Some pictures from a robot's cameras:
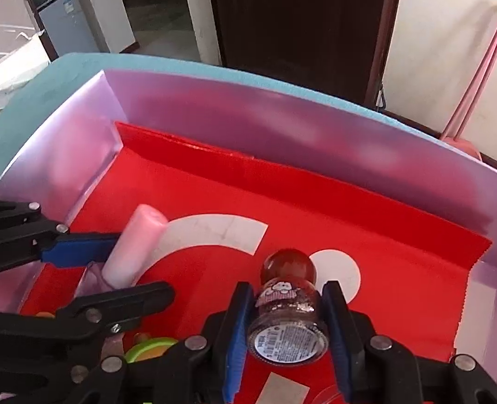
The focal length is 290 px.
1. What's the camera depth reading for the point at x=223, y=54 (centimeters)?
About 127.1 cm
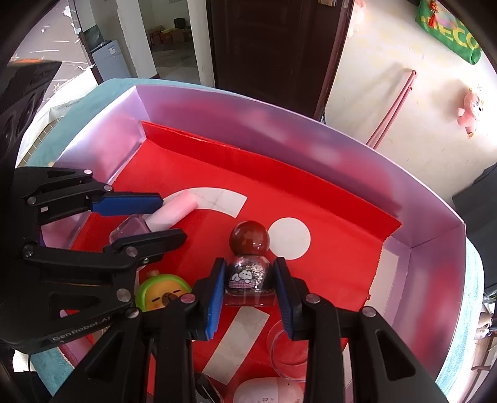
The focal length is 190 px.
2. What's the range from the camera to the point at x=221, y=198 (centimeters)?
About 15.2 cm
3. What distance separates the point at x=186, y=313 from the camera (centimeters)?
About 6.9 cm
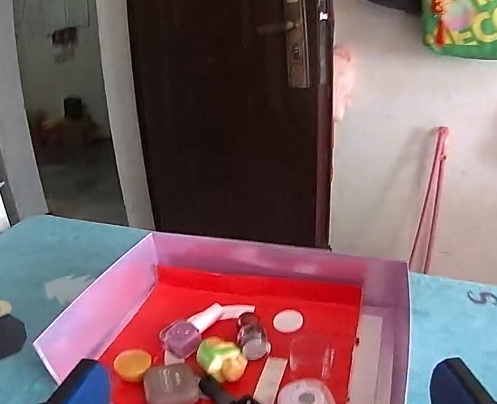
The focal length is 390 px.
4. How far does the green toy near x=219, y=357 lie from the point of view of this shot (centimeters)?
About 33.0 cm
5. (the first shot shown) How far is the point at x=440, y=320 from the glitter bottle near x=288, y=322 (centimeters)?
About 8.9 cm
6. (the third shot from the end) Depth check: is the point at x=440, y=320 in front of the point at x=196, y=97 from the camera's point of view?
Yes
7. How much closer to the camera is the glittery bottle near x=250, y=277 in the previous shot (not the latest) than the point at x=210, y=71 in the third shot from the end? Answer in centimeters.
16.1 cm
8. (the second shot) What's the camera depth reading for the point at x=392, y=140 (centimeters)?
About 81.7 cm
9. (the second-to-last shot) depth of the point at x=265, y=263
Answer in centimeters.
About 11.2 cm
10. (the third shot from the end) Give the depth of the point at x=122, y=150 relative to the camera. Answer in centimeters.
About 21.3 cm
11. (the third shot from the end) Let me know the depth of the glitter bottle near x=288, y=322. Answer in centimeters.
About 9.1 cm
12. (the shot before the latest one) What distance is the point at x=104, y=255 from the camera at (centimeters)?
About 7.3 cm
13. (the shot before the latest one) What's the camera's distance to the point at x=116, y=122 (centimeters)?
About 13.8 cm
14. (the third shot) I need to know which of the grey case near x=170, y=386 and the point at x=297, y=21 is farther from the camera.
The point at x=297, y=21
